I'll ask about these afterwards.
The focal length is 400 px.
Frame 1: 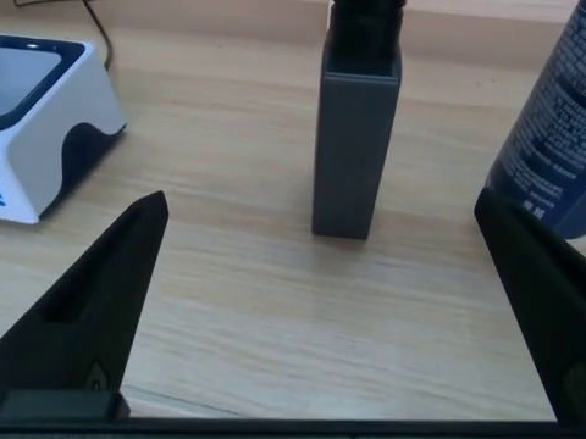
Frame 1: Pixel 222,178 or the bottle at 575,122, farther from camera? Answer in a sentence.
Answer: Between pixel 222,178 and the bottle at 575,122, the object deeper in the scene is pixel 222,178.
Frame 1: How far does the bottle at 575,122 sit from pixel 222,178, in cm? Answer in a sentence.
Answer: The distance from pixel 222,178 to the bottle at 575,122 is 20.1 cm.
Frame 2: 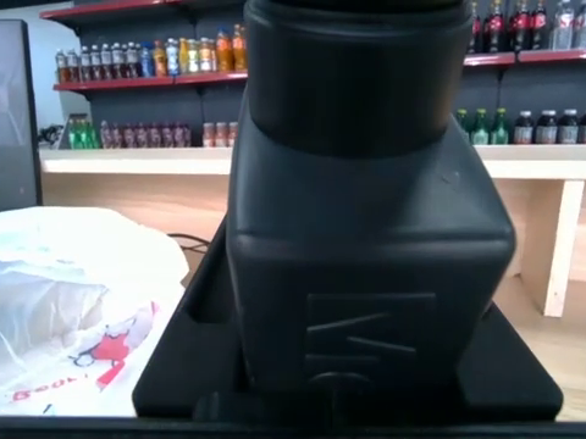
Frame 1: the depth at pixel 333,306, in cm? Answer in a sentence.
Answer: From where the picture was taken, pixel 333,306 is about 21.1 cm away.
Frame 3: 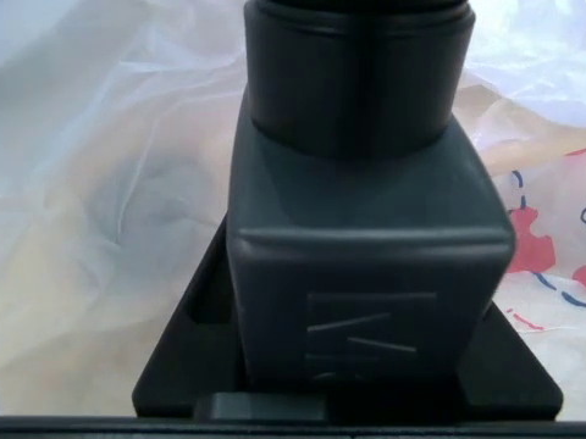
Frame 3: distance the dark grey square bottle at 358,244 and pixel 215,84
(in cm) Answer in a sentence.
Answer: The dark grey square bottle at 358,244 and pixel 215,84 sit about 10.0 cm from each other.
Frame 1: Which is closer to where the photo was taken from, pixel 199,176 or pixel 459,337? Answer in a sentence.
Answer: Between pixel 199,176 and pixel 459,337, the one more in the foreground is pixel 459,337.
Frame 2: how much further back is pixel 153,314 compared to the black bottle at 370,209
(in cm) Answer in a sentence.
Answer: From the viewpoint, pixel 153,314 is farther than the black bottle at 370,209 by approximately 35.3 cm.
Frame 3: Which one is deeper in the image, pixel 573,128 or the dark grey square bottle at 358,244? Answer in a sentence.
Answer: Comparing the dark grey square bottle at 358,244 with pixel 573,128, the object at greater depth is pixel 573,128.
